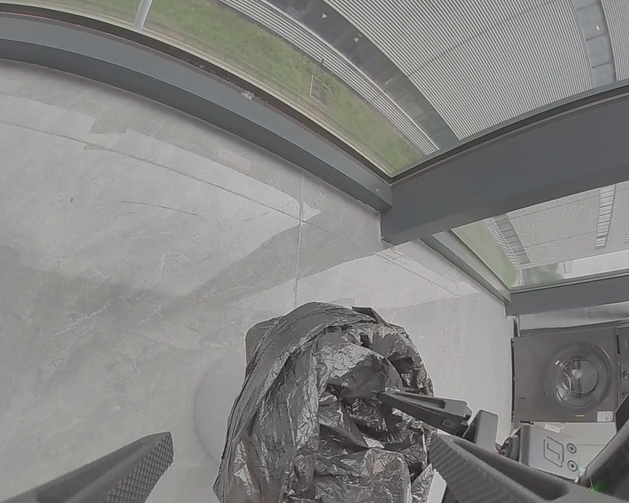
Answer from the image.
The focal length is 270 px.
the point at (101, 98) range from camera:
323 mm.
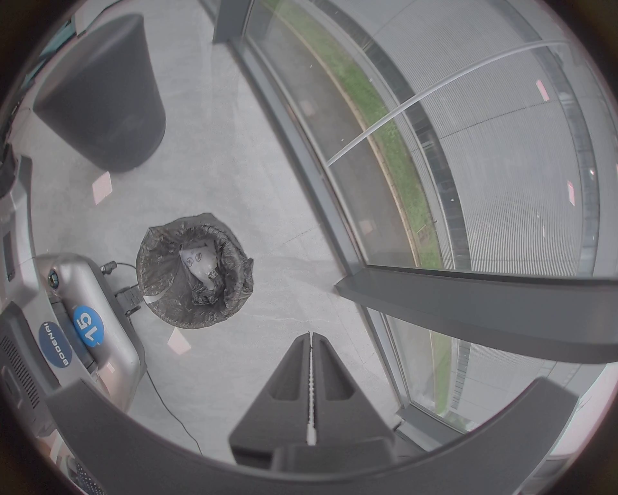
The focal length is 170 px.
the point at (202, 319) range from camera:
320 mm.
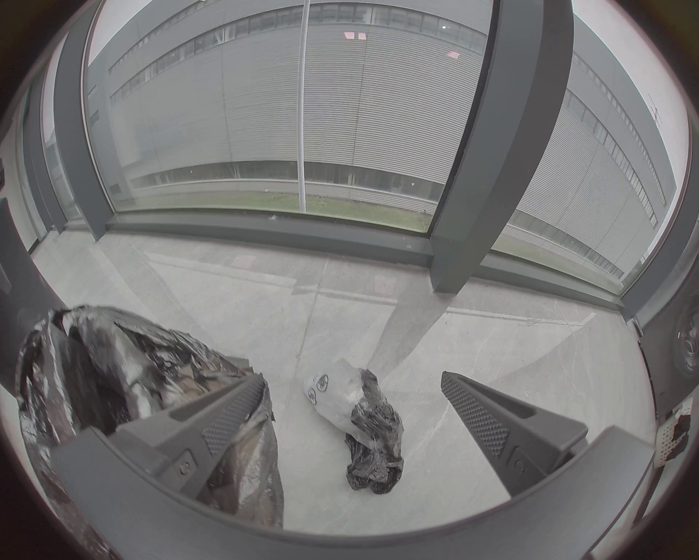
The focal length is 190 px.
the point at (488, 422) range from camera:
50 mm.
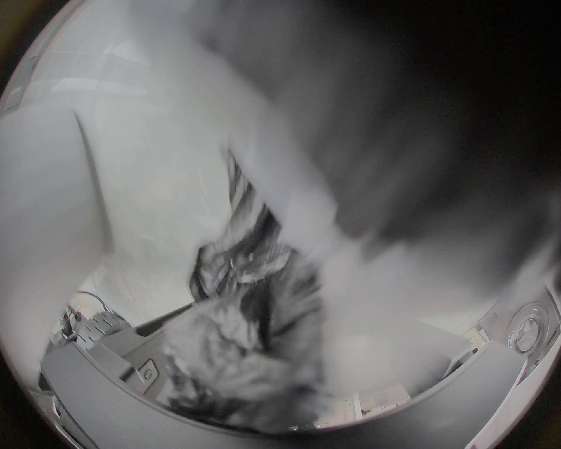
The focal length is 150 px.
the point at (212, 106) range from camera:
54 mm.
